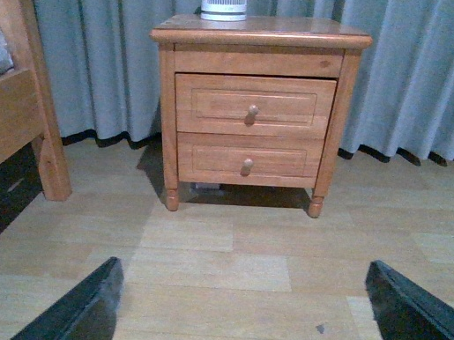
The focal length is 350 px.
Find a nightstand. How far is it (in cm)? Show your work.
Position in the image: (257, 88)
Edge pixels: (161, 110), (346, 119)
Span in the image = √((346 - 161)² + (119 - 110)²) = 185 px
True span ≈ 44.3 cm
Depth = focal length × true span / span in the image = 350 × 44.3 / 185 = 83.8 cm
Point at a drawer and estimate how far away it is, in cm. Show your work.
Position in the image: (256, 106)
Edge pixels: (176, 102), (330, 109)
Span in the image = √((330 - 176)² + (109 - 102)²) = 154 px
True span ≈ 36.7 cm
Depth = focal length × true span / span in the image = 350 × 36.7 / 154 = 83.4 cm
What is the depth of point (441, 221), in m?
1.020
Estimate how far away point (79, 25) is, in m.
1.093
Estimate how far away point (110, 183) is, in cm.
117.1
